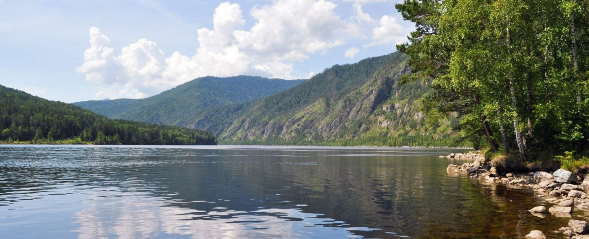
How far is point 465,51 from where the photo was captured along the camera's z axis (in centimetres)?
4256

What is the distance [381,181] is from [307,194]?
1405cm

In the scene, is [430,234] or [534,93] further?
[534,93]

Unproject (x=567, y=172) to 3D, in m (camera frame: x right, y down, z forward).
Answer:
(24.46, 4.75, 36.88)

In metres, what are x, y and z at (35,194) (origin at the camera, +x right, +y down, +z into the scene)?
(-21.79, 6.28, 34.59)

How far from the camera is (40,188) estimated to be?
127ft

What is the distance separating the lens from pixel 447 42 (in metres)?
46.8

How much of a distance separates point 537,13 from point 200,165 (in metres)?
58.2

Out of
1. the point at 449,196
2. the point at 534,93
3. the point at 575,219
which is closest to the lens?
the point at 575,219

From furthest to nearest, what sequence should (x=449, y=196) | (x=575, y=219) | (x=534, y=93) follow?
(x=534, y=93)
(x=449, y=196)
(x=575, y=219)

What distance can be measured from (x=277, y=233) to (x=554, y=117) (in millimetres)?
33761

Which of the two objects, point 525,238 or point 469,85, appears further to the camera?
point 469,85

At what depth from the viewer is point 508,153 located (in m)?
50.1

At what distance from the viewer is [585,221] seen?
2120 centimetres

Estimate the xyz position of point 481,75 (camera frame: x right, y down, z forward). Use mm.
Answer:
(18788, -4465, 41375)

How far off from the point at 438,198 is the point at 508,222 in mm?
9639

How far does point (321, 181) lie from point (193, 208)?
72.6 feet

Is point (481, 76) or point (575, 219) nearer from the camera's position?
point (575, 219)

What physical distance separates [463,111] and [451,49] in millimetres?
12334

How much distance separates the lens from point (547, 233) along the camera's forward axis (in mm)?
19984

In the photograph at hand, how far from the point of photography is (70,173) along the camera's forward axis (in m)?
55.6

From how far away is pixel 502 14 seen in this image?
1576 inches

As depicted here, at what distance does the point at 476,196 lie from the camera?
33.8m
